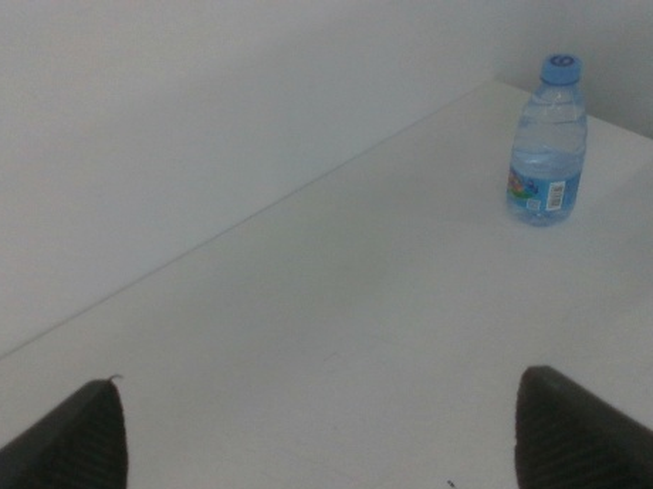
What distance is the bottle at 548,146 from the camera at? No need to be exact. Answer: 56 cm
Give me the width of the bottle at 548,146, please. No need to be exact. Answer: 6 cm
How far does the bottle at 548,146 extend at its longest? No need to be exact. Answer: 16 cm
